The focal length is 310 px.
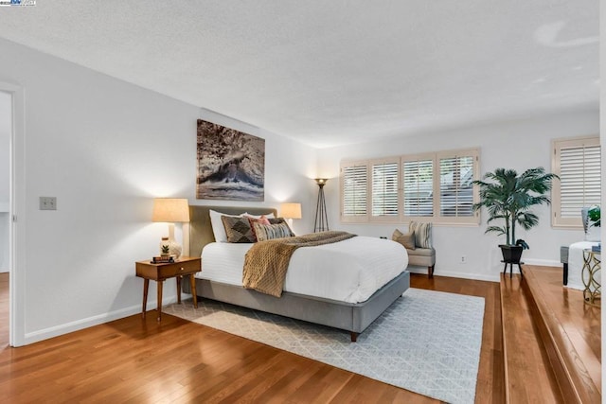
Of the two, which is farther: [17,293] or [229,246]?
[229,246]

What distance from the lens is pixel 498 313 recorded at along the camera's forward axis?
11.4 feet

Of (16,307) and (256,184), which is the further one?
(256,184)

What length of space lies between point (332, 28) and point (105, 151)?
8.51ft

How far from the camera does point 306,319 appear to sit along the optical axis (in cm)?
295

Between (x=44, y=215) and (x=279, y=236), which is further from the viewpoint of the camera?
(x=279, y=236)

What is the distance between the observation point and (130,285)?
3.46m

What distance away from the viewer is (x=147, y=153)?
3668 millimetres

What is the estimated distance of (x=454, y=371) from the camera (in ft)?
7.27

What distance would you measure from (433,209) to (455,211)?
0.37 metres

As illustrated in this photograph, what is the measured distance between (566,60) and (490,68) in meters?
0.63

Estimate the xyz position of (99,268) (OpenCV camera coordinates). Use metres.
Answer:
(-2.08, 0.68, 3.20)

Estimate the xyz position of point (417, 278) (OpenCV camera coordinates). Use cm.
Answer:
(192, 129, 525)

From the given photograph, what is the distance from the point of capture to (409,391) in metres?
1.99

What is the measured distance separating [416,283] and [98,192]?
4.46 metres

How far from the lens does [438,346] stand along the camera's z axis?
8.61 feet

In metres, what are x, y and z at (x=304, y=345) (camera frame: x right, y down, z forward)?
(0.01, 1.23, 2.66)

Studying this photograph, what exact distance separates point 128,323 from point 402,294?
328 cm

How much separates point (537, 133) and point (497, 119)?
2.07 feet

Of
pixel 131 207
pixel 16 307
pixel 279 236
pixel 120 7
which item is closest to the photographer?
pixel 120 7

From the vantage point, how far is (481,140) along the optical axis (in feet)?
17.1

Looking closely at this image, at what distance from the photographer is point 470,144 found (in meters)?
5.29

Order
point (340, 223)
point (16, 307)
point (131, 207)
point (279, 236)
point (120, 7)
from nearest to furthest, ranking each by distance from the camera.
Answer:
1. point (120, 7)
2. point (16, 307)
3. point (131, 207)
4. point (279, 236)
5. point (340, 223)
